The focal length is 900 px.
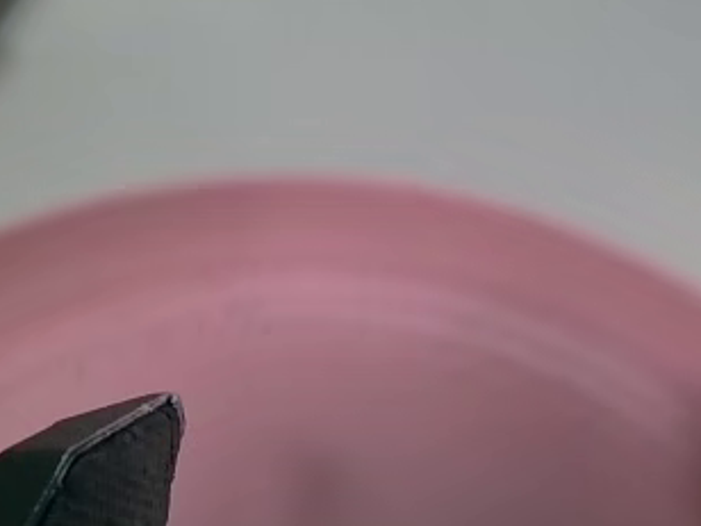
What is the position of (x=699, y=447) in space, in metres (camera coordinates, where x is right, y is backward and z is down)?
(0.062, -0.153, 0.032)

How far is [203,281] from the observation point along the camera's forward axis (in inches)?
6.48

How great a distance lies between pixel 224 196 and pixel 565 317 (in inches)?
2.65

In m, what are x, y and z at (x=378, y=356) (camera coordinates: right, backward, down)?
(0.005, -0.164, 0.017)

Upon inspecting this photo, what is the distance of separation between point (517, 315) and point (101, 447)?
0.11m

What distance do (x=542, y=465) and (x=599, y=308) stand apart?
0.111 ft

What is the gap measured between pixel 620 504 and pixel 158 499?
0.09 m

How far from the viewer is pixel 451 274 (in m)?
0.17

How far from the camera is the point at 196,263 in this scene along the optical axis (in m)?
0.17

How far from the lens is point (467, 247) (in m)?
0.17

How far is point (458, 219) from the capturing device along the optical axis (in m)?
0.17

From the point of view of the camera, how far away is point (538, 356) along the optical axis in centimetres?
16.6

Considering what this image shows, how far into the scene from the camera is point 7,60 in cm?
22.2

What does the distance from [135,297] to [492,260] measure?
6.6 cm

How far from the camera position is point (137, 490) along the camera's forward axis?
8.7 cm

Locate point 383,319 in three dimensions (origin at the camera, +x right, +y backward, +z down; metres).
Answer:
(0.006, -0.168, 0.011)

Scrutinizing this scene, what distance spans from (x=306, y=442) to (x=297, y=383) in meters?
0.01

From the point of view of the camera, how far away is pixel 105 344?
0.507 ft
